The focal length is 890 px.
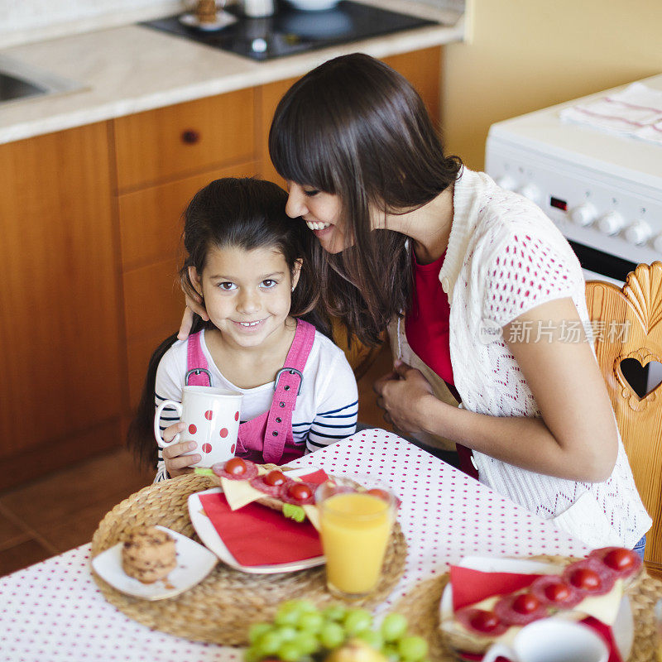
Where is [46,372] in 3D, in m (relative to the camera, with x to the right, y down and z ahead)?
(-0.71, 0.10, 2.21)

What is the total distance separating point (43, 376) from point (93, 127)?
0.63m

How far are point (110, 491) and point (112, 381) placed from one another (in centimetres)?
29

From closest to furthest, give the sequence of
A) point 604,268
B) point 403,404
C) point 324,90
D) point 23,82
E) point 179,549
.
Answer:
1. point 179,549
2. point 324,90
3. point 403,404
4. point 604,268
5. point 23,82

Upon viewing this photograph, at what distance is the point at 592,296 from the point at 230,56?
4.36 ft

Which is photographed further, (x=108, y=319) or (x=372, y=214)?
(x=108, y=319)

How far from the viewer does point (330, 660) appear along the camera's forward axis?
0.70 meters

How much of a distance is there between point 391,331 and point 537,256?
1.41ft

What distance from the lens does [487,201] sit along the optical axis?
1.30 metres

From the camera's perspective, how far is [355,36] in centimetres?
244

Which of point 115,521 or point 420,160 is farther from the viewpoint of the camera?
point 420,160

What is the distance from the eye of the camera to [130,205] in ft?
7.11

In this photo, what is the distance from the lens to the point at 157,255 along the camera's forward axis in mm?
2275

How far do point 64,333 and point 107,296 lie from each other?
0.46ft

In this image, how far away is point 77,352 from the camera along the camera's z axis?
224cm

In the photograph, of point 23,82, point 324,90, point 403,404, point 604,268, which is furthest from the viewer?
point 23,82

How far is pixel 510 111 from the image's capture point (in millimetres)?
2561

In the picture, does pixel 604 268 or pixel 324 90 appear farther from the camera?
pixel 604 268

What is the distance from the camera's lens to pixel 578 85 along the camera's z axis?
2.35m

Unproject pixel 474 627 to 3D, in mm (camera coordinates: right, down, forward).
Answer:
(137, 284, 849)

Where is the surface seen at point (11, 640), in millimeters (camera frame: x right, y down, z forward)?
(-320, 311, 890)

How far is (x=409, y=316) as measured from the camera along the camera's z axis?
151cm

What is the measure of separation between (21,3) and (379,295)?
1.58 m
